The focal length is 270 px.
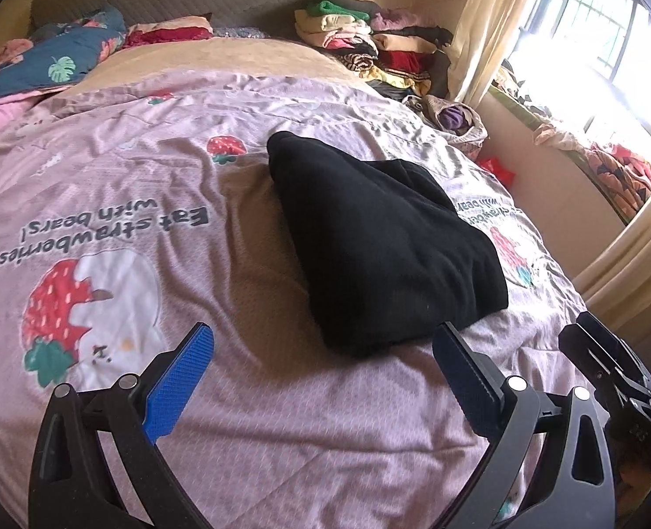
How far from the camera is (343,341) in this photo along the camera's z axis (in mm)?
167

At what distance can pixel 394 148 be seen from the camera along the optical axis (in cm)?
47.5

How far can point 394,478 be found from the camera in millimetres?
141

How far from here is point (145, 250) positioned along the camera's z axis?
20.0 centimetres

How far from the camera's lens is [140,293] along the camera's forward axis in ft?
0.584

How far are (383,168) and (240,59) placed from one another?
0.835 metres

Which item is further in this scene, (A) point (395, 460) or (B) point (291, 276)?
(B) point (291, 276)

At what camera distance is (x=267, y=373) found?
17.0cm

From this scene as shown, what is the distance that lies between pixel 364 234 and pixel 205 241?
13.6cm

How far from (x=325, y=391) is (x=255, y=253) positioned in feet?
0.420

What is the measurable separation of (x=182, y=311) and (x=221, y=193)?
137 mm

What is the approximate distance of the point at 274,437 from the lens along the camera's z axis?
141mm

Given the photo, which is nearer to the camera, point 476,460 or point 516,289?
point 476,460

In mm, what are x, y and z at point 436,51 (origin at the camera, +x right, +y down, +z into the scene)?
(775, -1455, 1314)

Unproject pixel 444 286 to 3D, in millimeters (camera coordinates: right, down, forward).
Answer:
(91, 17, 194)

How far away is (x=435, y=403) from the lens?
0.608ft

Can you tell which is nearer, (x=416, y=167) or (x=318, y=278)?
(x=318, y=278)
